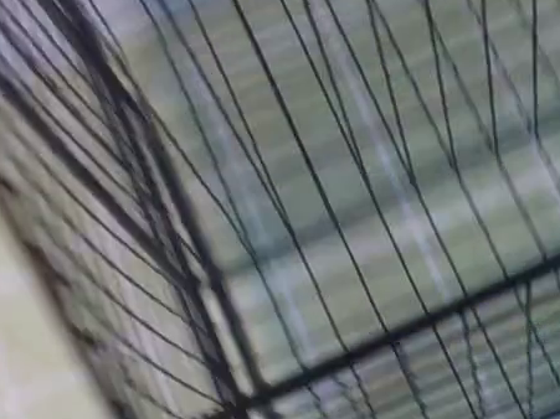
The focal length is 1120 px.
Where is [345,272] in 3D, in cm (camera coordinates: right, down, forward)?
(2.1, 2.0, 36.9)

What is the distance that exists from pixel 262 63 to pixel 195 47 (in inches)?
0.96

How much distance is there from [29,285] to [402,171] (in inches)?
5.12

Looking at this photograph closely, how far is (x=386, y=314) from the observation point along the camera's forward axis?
0.361 m

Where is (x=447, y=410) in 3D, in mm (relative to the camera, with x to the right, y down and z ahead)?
(52, 63, 345)

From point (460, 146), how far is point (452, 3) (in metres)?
0.054

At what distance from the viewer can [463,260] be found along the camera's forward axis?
1.181 ft

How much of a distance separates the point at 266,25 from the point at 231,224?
7.6 cm

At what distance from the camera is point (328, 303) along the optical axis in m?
0.366

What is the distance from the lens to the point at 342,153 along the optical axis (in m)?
0.385

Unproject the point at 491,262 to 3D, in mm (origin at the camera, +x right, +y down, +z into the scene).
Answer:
(68, 17, 358)

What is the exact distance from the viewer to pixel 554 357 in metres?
0.345

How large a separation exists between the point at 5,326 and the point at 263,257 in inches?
3.46

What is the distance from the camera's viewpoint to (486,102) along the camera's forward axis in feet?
1.248

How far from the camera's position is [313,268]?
372 millimetres

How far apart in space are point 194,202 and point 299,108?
0.049m

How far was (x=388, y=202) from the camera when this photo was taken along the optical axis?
0.375m

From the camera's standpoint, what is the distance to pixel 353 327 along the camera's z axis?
36.2 cm
